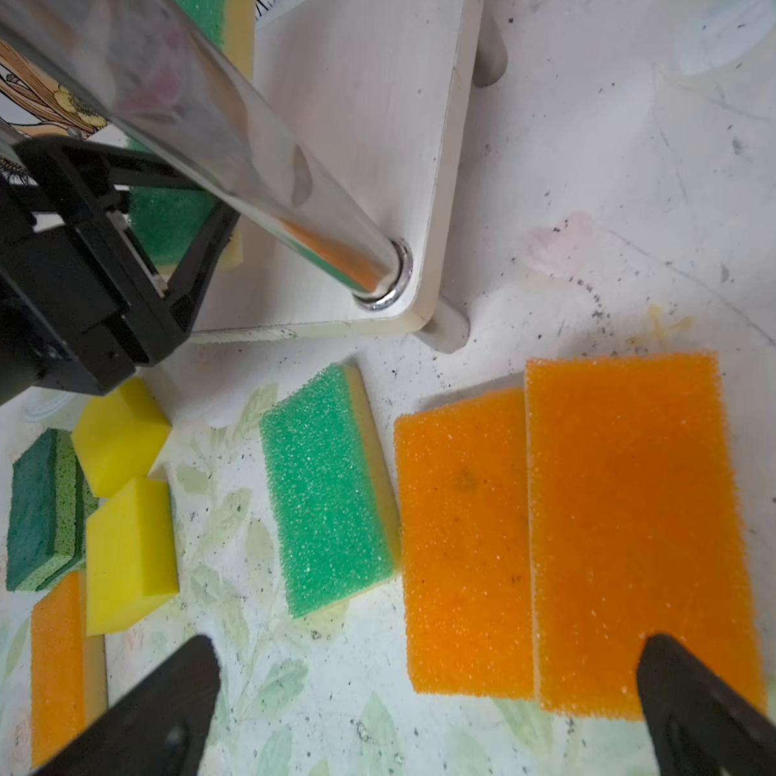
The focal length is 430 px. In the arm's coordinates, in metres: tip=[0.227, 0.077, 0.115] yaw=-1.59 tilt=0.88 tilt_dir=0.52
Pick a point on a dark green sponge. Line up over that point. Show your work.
Dark green sponge: at (37, 510)
Going straight down, the gripper lands at: (529, 609)
Gap right in the image ≈ -0.418 m
Gap up in the image ≈ 0.043 m
Image right, in the arm's axes = (cos(yaw), sin(yaw)) = (cos(-1.59), sin(-1.59)) = (-0.019, -1.000)
Image up, in the arm's axes = (-sin(yaw), cos(yaw)) = (1.000, -0.019)
Move = gap right * image right + gap up * image up = -0.418 * (-0.019, -1.000) + 0.043 * (1.000, -0.019) = (0.051, 0.417) m
Goal = tip + move = (0.227, 0.077) + (0.051, 0.417) = (0.278, 0.494) m
Distance to move = sqrt(0.051^2 + 0.417^2) = 0.420 m
Lined up already (within 0.02 m)? 0.420 >= 0.02, so no
